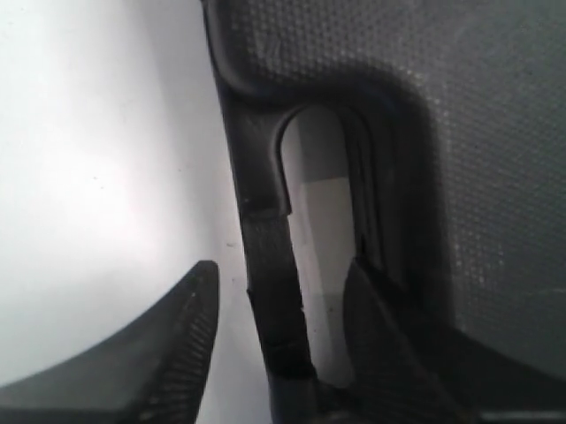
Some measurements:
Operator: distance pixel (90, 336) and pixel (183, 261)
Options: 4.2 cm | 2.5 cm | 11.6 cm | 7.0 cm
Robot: 4.2 cm
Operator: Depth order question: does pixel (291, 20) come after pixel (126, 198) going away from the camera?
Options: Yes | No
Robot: No
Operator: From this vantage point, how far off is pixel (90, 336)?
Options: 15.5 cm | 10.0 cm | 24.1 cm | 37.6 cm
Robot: 15.5 cm
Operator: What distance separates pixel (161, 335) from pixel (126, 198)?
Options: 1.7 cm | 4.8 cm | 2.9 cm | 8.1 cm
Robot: 8.1 cm
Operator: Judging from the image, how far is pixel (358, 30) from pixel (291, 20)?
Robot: 1.5 cm
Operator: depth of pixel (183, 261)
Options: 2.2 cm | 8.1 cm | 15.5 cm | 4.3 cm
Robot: 15.5 cm
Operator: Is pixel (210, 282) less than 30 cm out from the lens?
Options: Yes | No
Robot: Yes
